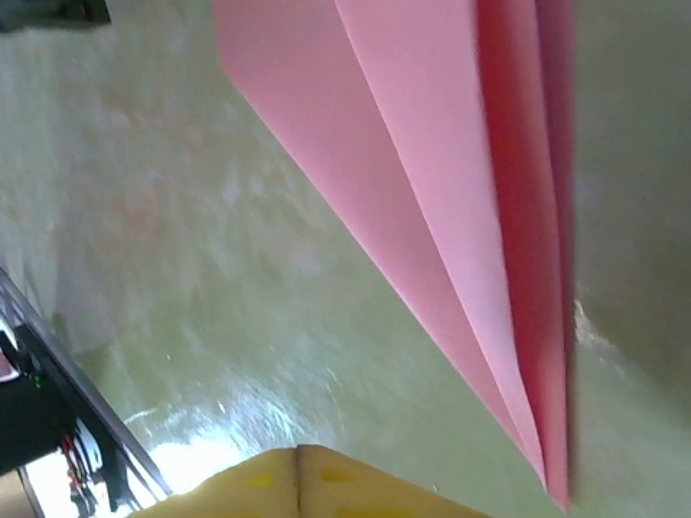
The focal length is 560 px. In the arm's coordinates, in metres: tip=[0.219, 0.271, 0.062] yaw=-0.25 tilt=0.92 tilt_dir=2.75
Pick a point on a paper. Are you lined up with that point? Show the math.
Paper: pixel (427, 123)
Going straight down, the gripper lands at: (481, 370)
Error right in the image ≈ -0.017 m
Error up in the image ≈ 0.053 m
Image right, in the arm's axes = (cos(yaw), sin(yaw)) = (cos(-0.25), sin(-0.25)) = (0.969, -0.247)
Image up, in the arm's axes = (-sin(yaw), cos(yaw)) = (0.247, 0.969)
Move = error right × image right + error up × image up = -0.017 × (0.969, -0.247) + 0.053 × (0.247, 0.969) = (-0.003, 0.056) m
New position = tip + move = (0.219, 0.271) + (-0.003, 0.056) = (0.216, 0.327) m
Distance to move = √((-0.003)² + 0.056²) = 0.056 m
Lined up (within 0.02 m)? 0.056 ≥ 0.02, so no
